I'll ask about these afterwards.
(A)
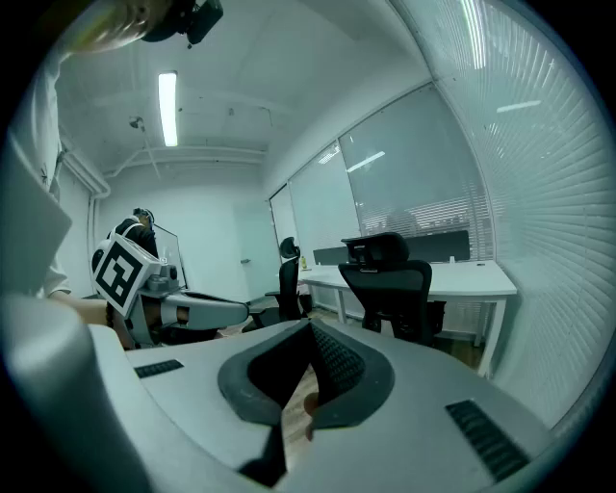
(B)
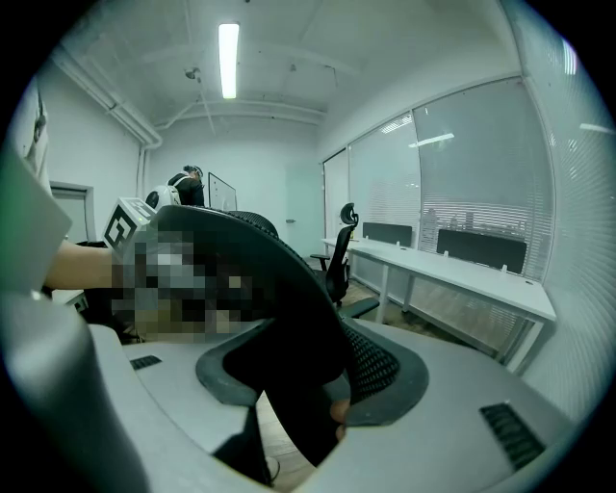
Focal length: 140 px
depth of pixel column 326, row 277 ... 1.24 meters
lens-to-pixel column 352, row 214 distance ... 1.24 meters
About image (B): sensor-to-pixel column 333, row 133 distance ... 2.50 meters
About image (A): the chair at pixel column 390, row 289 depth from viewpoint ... 0.67 meters
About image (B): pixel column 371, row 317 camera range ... 1.59 meters
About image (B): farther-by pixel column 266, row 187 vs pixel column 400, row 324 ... 1.60 meters
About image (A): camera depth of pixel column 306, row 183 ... 2.22 meters
